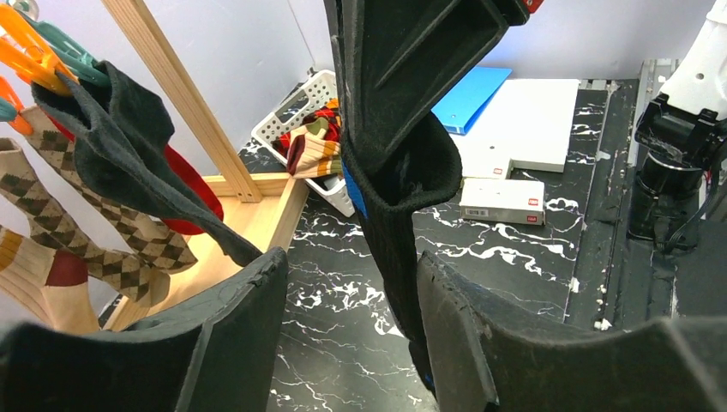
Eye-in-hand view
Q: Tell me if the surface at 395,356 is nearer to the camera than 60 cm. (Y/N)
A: Y
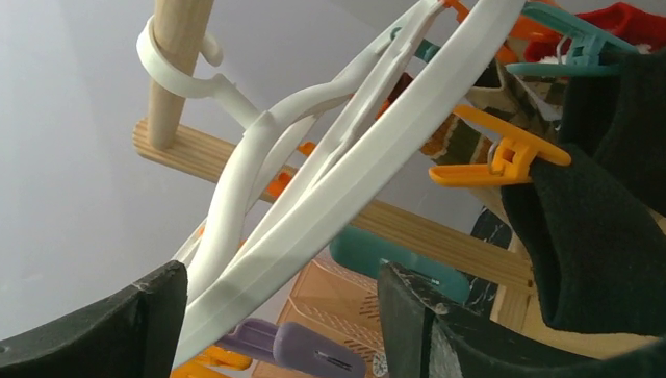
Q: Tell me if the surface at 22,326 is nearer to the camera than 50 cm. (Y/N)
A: N
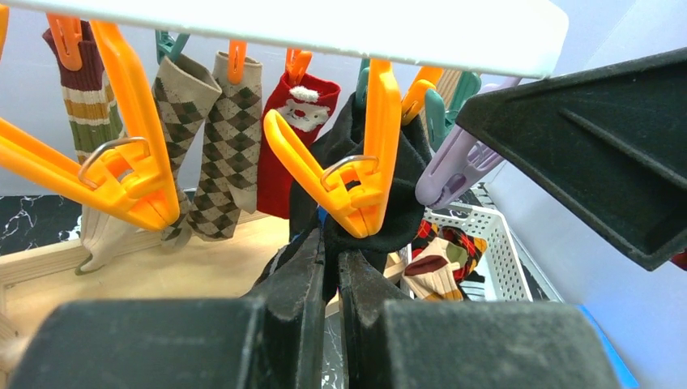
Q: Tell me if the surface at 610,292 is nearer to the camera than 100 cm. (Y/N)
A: Y
